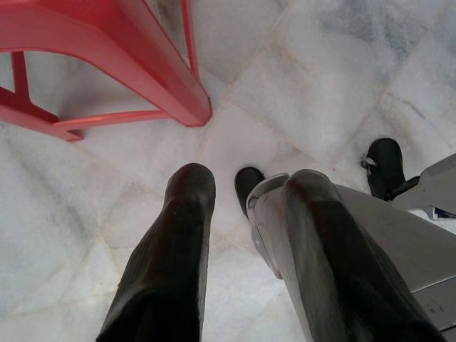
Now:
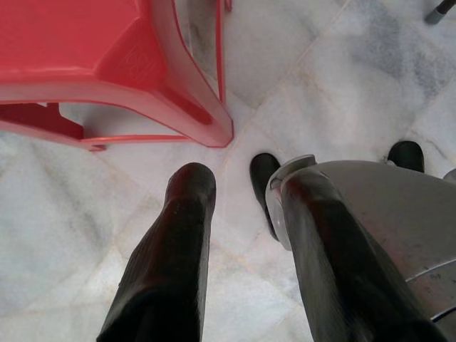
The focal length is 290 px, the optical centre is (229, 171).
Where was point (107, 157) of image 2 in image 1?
[85, 146]
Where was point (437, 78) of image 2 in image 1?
[408, 39]
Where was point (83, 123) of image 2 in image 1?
[57, 113]
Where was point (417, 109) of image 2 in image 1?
[391, 71]
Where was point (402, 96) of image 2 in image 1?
[375, 59]
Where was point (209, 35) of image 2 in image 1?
[178, 14]
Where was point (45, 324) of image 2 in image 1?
[35, 325]
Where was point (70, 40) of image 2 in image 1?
out of view
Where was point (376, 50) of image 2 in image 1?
[345, 16]
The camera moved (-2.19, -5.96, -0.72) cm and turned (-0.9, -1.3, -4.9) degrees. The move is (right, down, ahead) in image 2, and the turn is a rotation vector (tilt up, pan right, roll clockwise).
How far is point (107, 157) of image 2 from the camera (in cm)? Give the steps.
In image 1: (85, 146)
Lens distortion: small
With the camera's turn undone = (85, 146) rotated by (0.9, 1.3, 4.9) degrees = (96, 130)
Shift in y = 130 - 157 = -27 px
Pixels from centre = 130 - 171 = -41 px
Depth = (focal length * move down - pixels from centre * move ahead) / shift = (290 * (-5.96) - (-41) * (-0.72)) / (-27) = (-1728.4 - 29.52) / (-27) = -1757.92 / (-27) = 65.1 cm
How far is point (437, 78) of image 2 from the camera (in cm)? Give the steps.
In image 1: (408, 39)
Lens distortion: small
With the camera's turn undone = (408, 39) rotated by (0.9, 1.3, 4.9) degrees = (430, 48)
Shift in y = 48 - 78 = -30 px
Pixels from centre = 48 - 171 = -123 px
Depth = (focal length * move down - pixels from centre * move ahead) / shift = (290 * (-5.96) - (-123) * (-0.72)) / (-30) = (-1728.4 - 88.56) / (-30) = -1816.96 / (-30) = 60.6 cm
